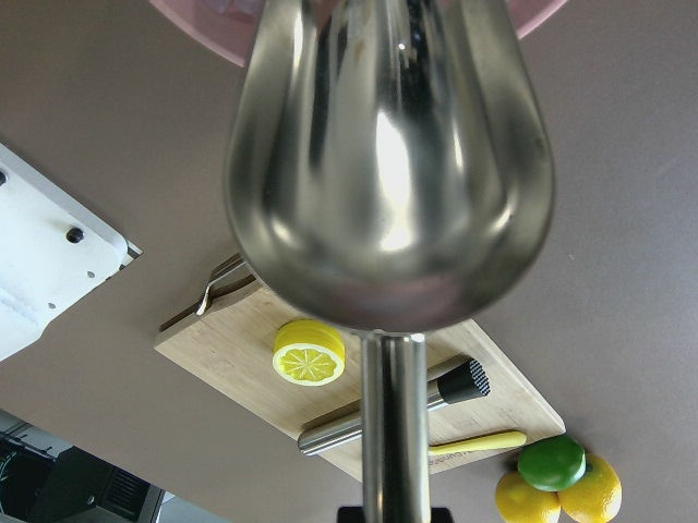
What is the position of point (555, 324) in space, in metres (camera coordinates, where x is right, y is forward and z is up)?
(0.172, 0.423, -0.054)

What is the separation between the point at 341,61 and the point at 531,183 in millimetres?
50

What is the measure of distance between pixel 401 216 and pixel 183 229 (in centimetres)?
30.2

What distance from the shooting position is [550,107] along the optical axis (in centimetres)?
30.3

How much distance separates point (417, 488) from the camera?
0.126m

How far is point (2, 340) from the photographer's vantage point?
420mm

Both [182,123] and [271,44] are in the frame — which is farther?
[182,123]

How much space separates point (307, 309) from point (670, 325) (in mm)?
405

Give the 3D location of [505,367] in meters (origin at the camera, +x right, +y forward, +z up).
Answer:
(0.135, 0.439, -0.094)

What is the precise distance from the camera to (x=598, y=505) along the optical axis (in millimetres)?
508

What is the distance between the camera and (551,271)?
386 millimetres

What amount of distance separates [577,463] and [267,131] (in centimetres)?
50.3

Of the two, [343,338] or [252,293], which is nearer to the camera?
[252,293]

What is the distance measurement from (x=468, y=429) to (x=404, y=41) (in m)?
0.469

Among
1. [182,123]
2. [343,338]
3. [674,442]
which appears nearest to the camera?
[182,123]

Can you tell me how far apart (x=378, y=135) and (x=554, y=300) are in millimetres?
348

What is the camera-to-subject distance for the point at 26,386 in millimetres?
517

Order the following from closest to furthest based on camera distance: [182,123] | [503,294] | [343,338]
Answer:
[503,294], [182,123], [343,338]

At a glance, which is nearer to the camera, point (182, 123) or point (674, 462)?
point (182, 123)

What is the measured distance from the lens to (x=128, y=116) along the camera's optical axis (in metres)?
0.320

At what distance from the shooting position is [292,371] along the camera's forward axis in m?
0.421

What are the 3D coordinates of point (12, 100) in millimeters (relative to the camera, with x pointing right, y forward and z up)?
(-213, 316, 100)

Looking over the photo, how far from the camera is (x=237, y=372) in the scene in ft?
1.503
